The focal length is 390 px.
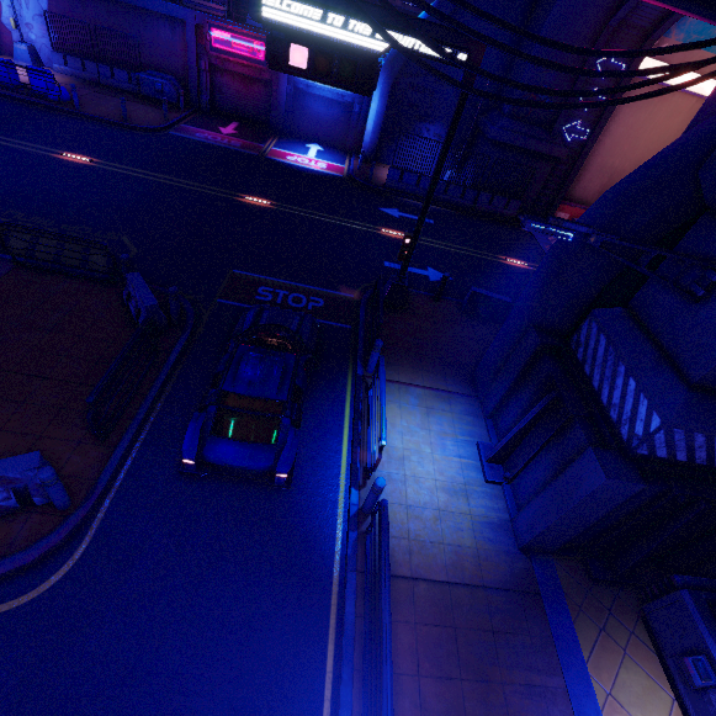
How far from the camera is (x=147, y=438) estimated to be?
26.7 feet

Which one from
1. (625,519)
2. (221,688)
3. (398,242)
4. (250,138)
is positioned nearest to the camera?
(221,688)

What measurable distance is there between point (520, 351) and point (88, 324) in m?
10.6

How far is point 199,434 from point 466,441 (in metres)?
6.24

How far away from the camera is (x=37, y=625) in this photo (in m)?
5.64

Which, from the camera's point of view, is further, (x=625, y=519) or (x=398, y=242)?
(x=398, y=242)

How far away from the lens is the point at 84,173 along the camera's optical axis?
15.8 meters

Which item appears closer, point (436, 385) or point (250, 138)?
point (436, 385)

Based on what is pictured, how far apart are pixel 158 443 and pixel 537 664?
26.4ft

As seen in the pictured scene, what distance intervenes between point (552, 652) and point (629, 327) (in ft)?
19.4

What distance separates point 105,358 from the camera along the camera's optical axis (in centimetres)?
916

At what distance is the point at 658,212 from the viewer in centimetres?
720

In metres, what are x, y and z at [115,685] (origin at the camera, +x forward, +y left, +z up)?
(5.36, 3.34, -4.51)

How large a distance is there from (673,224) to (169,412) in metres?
10.7

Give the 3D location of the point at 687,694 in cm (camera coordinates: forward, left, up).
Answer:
(634, -537, -549)

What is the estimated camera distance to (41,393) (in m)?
8.12

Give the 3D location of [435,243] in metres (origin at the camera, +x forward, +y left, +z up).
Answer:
(18.61, -3.65, 5.37)

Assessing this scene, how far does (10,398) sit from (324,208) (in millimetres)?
14296

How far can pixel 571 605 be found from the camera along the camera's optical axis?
7.37 metres

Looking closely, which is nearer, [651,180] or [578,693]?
[578,693]

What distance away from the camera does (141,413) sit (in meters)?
8.31

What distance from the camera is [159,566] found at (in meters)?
6.52

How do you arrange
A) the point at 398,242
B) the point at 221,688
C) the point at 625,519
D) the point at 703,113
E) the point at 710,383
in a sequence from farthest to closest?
the point at 398,242 → the point at 703,113 → the point at 625,519 → the point at 710,383 → the point at 221,688
